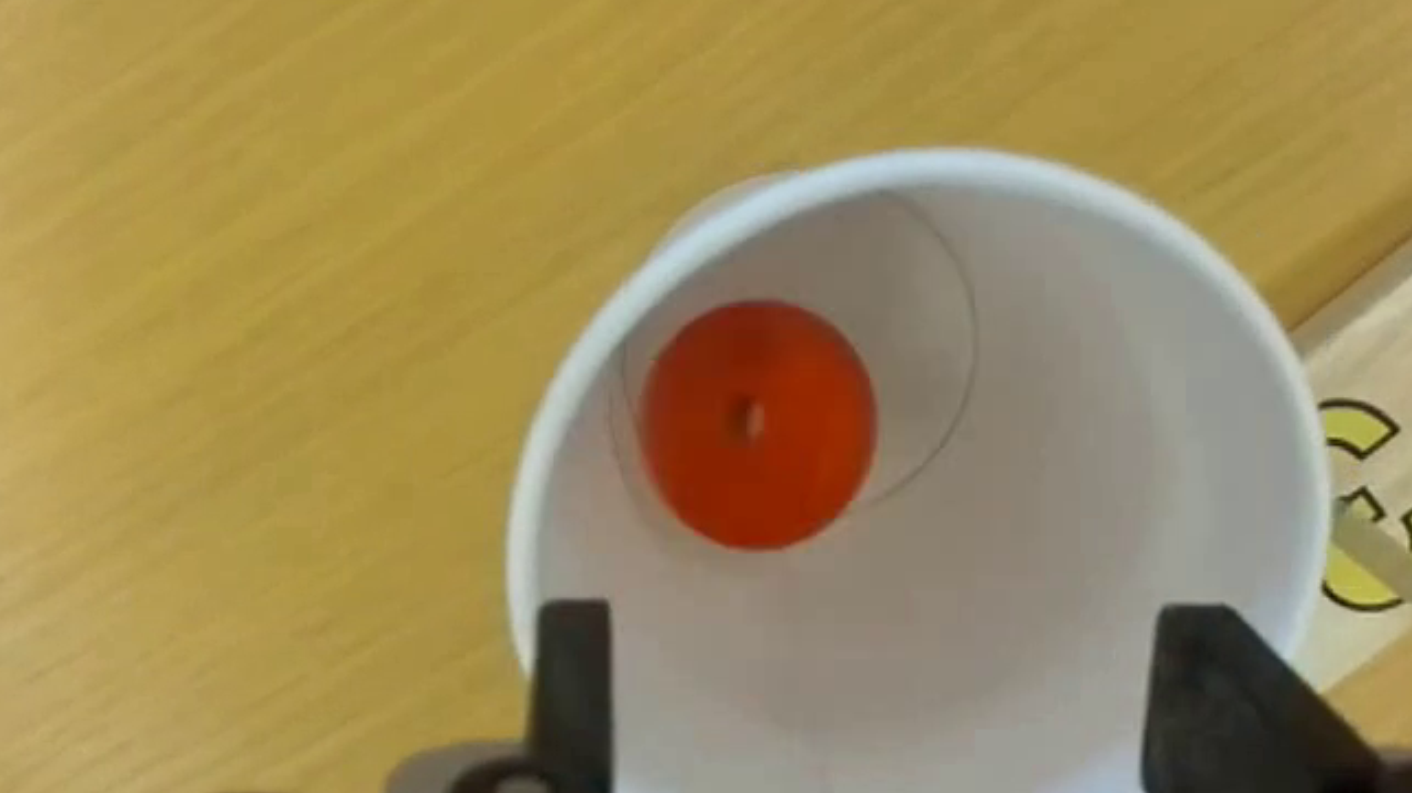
<question>Please work out how wide the red disc is. Report lengths in inches. Format: JSON</question>
<answer>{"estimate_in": 1.5}</answer>
<question>What's the depth of the red disc in this frame (inches)? Format: JSON</question>
<answer>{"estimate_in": 9.8}</answer>
